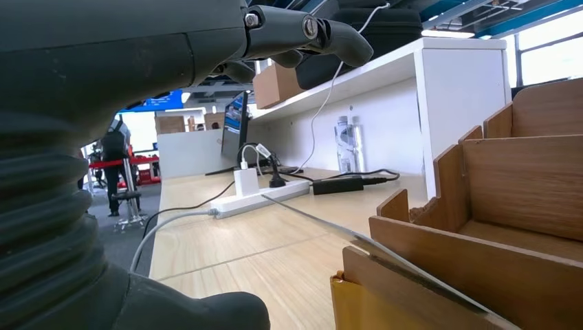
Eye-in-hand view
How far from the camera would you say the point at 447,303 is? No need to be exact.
around 97 millimeters
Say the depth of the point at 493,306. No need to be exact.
around 104 millimeters
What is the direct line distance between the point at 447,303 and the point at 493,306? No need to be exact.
around 22 millimeters
